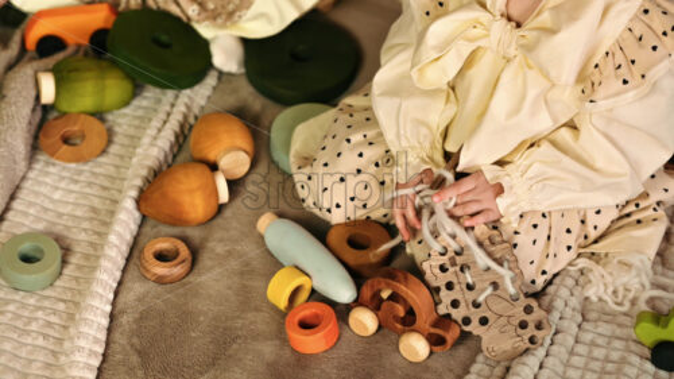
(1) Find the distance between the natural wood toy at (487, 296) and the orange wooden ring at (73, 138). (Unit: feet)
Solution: 1.6
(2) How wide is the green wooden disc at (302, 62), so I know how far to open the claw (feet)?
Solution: 0.4
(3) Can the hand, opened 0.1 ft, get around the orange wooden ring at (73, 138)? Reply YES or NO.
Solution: NO
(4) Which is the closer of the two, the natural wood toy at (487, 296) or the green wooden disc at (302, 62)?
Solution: natural wood toy
